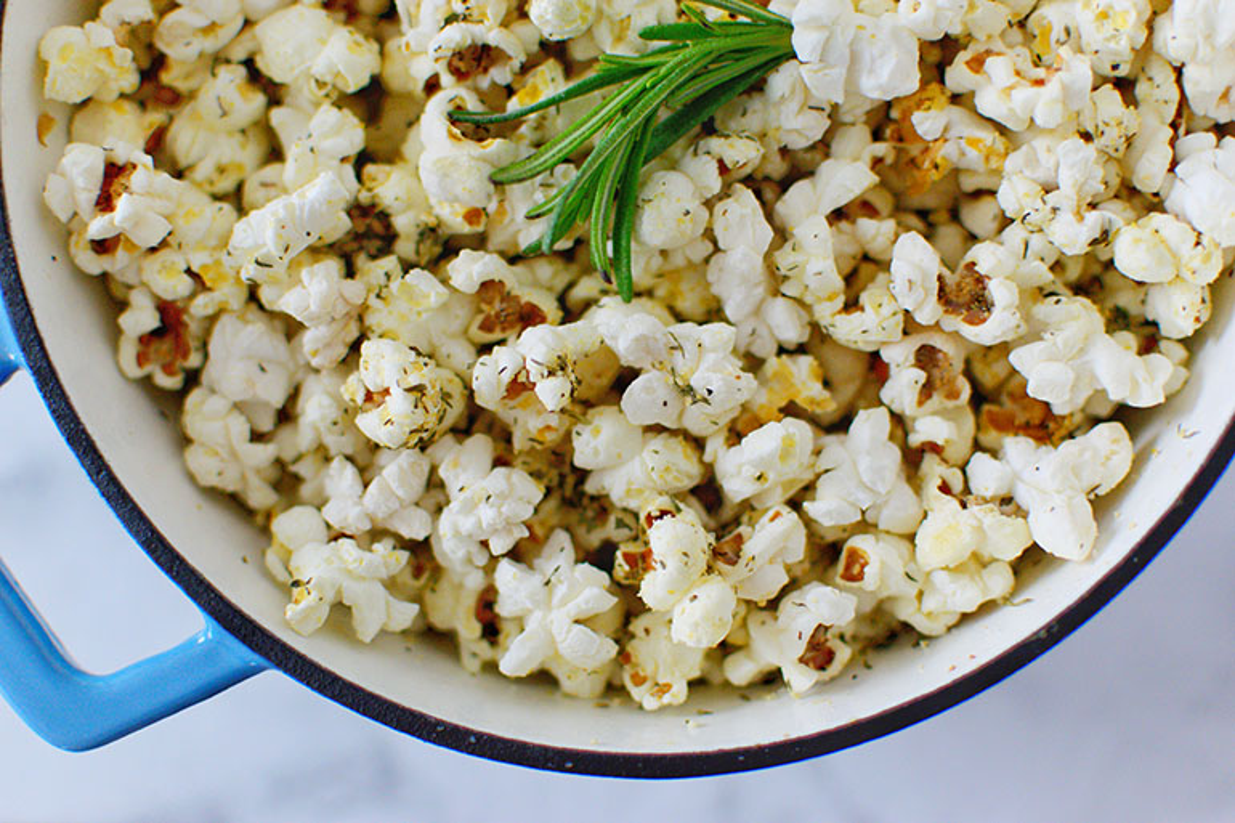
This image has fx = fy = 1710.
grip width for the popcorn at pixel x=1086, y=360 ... 20mm.
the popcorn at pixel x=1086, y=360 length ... 29mm.
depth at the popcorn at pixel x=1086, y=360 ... 334mm.
